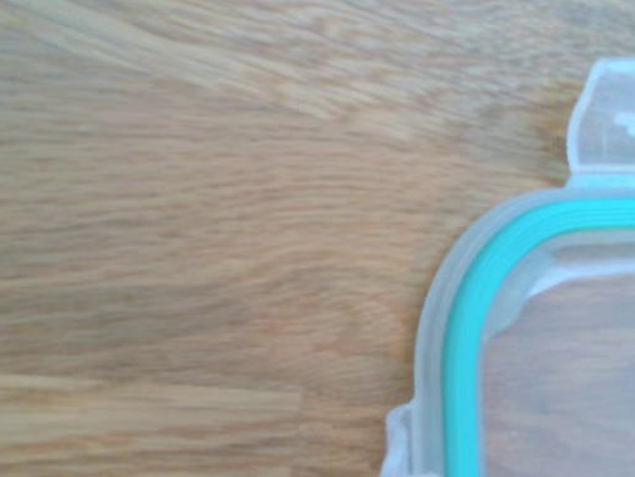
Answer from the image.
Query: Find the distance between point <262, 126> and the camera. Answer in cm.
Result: 13.2cm
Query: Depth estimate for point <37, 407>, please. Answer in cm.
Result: 11.5cm
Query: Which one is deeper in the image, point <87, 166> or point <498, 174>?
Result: point <498, 174>
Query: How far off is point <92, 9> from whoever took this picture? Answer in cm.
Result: 11.9cm
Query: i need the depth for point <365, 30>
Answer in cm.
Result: 14.2cm
